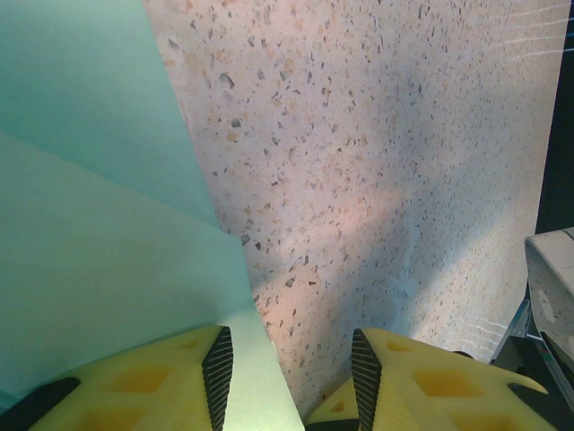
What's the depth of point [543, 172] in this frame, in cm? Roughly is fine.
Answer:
The camera is 46cm from point [543, 172].
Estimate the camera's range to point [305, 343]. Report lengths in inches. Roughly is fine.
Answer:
Looks like 5in.
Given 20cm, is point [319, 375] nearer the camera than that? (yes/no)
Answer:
Yes
